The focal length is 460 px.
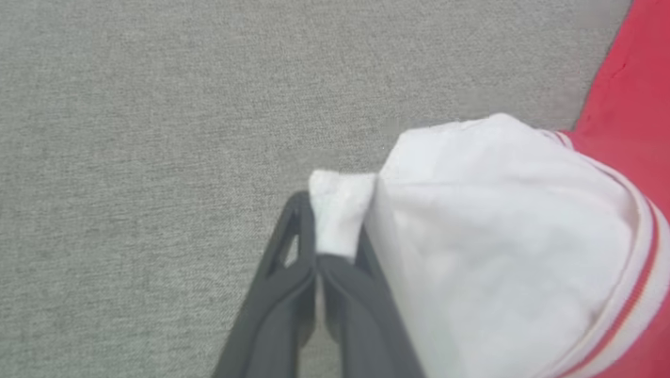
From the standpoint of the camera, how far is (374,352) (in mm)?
66

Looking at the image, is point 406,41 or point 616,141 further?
point 406,41

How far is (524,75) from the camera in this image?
252mm

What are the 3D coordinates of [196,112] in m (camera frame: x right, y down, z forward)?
(-0.067, -0.037, 0.221)

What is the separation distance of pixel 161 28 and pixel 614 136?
24.7 centimetres

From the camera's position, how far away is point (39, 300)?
168mm

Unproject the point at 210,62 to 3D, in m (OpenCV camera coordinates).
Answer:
(-0.066, -0.068, 0.242)

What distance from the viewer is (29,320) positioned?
164 millimetres

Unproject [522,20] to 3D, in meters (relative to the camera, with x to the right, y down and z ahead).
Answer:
(0.119, -0.107, 0.284)

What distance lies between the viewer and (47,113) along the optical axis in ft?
0.71

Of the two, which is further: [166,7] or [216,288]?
[166,7]

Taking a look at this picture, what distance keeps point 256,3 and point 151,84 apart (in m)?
0.09

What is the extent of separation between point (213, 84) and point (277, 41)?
4.8cm

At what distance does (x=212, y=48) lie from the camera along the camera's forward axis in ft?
0.82

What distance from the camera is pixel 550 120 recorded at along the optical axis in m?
0.23

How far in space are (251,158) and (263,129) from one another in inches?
0.71

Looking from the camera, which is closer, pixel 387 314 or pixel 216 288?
pixel 387 314

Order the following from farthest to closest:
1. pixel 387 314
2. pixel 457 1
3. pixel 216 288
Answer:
pixel 457 1
pixel 216 288
pixel 387 314

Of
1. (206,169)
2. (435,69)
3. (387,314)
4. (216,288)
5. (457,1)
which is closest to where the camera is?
(387,314)

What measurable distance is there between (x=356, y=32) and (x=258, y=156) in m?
0.11

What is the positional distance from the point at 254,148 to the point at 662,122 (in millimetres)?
204

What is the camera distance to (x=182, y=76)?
0.768 ft

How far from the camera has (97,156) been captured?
204mm
